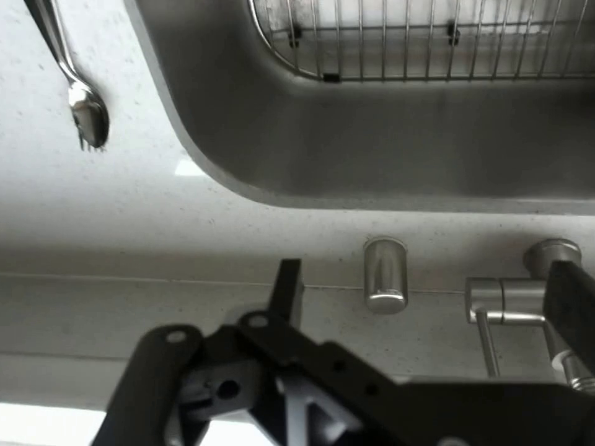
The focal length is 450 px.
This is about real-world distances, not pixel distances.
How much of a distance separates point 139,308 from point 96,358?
0.069 metres

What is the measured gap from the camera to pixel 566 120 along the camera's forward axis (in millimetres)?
500

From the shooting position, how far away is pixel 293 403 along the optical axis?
9.6 cm

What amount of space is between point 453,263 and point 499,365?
11.1cm

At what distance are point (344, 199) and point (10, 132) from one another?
311mm

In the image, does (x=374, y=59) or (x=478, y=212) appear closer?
(x=478, y=212)

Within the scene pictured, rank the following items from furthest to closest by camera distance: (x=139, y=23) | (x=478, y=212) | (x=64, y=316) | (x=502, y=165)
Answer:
(x=64, y=316) → (x=502, y=165) → (x=478, y=212) → (x=139, y=23)

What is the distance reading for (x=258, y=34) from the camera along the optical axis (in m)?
0.554

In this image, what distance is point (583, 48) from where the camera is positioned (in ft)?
1.651

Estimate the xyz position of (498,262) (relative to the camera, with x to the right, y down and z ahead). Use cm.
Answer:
(21.0, 4.1, 45.9)

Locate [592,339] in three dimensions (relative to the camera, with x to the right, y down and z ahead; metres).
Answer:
(0.085, 0.034, 0.124)

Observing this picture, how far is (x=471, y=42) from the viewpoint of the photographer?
0.526 meters

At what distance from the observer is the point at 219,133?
1.524 feet

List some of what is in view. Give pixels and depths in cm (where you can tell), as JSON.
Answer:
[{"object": "steel faucet", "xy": [520, 301], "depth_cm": 39.3}, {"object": "thin wire grid", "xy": [407, 78]}, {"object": "faucet handle", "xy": [487, 344], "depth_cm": 37.1}]

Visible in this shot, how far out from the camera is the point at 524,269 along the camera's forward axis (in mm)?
461

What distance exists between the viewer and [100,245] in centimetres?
54.1

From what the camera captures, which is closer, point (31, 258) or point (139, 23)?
point (139, 23)

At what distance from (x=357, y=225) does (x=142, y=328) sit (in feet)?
0.888
